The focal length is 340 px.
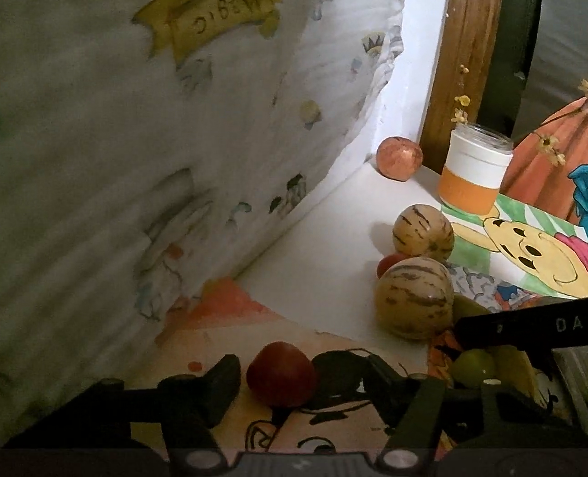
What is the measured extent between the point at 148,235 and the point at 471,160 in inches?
14.61

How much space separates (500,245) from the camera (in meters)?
0.332

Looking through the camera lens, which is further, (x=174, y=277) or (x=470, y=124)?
(x=470, y=124)

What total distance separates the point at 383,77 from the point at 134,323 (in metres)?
0.308

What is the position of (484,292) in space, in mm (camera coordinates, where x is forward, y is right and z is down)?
(251, 162, 42)

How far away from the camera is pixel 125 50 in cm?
6.5

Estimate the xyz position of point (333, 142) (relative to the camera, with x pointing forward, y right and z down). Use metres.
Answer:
(0.229, 0.027, -0.068)

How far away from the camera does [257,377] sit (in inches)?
5.55

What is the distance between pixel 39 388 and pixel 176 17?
0.109 meters

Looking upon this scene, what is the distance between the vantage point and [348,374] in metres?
0.171

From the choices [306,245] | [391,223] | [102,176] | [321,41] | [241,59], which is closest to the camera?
[102,176]

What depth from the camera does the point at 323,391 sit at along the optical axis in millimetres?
159

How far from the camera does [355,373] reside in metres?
0.171

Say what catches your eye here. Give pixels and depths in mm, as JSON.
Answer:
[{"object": "printed cloth", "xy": [117, 148], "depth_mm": 76}, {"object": "small red tomato", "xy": [282, 380], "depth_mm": 139}, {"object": "green fruit", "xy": [474, 365], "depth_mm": 159}, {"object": "wooden post", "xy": [462, 57], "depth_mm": 387}]

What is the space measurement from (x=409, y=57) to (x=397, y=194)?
0.733ft

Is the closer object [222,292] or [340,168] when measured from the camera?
[222,292]

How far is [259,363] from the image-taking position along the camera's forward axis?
14.3 centimetres

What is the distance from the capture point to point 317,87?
199 millimetres
